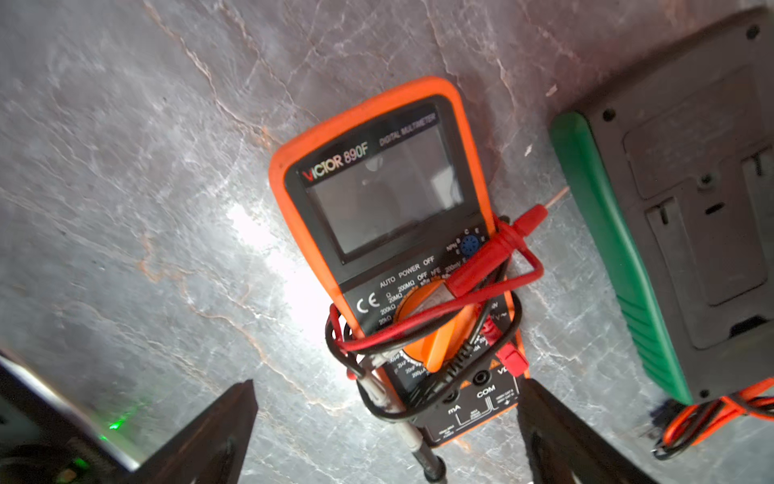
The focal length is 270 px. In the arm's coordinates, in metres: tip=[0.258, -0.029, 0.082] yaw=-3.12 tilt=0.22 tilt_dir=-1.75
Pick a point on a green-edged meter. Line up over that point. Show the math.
Green-edged meter: pixel (691, 210)
Spot straight below the gripper: (381, 342)
Error right in the picture ~ 0.143 m
Error up in the picture ~ 0.053 m
Picture right, in the arm's axes = (cos(yaw), sin(yaw)) = (cos(-3.12), sin(-3.12)) = (-1.000, -0.022)
Picture up, in the arm's axes = (-sin(yaw), cos(yaw)) = (0.022, -1.000)
Move = error right * picture right + error up * picture up = 0.143 * (-1.000, -0.022) + 0.053 * (0.022, -1.000) = (-0.142, -0.056) m
Goal = tip + move = (0.258, -0.029) + (-0.142, -0.056) = (0.116, -0.085) m
Distance to move = sqrt((-0.142)**2 + (-0.056)**2) = 0.153 m
Lined up already (within 0.02 m)? 0.153 >= 0.02, so no
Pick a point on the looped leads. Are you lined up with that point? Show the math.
Looped leads: pixel (440, 311)
Spot straight below the gripper: (381, 342)
Error right in the picture ~ 0.024 m
Error up in the picture ~ 0.015 m
Picture right, in the arm's axes = (cos(yaw), sin(yaw)) = (cos(-3.12), sin(-3.12)) = (-1.000, -0.022)
Picture up, in the arm's axes = (-sin(yaw), cos(yaw)) = (0.022, -1.000)
Move = error right * picture right + error up * picture up = 0.024 * (-1.000, -0.022) + 0.015 * (0.022, -1.000) = (-0.024, -0.016) m
Goal = tip + move = (0.258, -0.029) + (-0.024, -0.016) = (0.234, -0.045) m
Distance to move = sqrt((-0.024)**2 + (-0.016)**2) = 0.029 m
Lined up (within 0.02 m)? 0.029 >= 0.02, so no
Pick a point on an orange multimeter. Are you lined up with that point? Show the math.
Orange multimeter: pixel (376, 202)
Spot straight below the gripper: (381, 342)
Error right in the picture ~ -0.002 m
Error up in the picture ~ 0.058 m
Picture right, in the arm's axes = (cos(yaw), sin(yaw)) = (cos(-3.12), sin(-3.12)) = (-1.000, -0.022)
Picture up, in the arm's axes = (-sin(yaw), cos(yaw)) = (0.022, -1.000)
Move = error right * picture right + error up * picture up = -0.002 * (-1.000, -0.022) + 0.058 * (0.022, -1.000) = (0.003, -0.058) m
Goal = tip + move = (0.258, -0.029) + (0.003, -0.058) = (0.261, -0.087) m
Distance to move = sqrt(0.003**2 + (-0.058)**2) = 0.058 m
Lined up (within 0.02 m)? 0.058 >= 0.02, so no
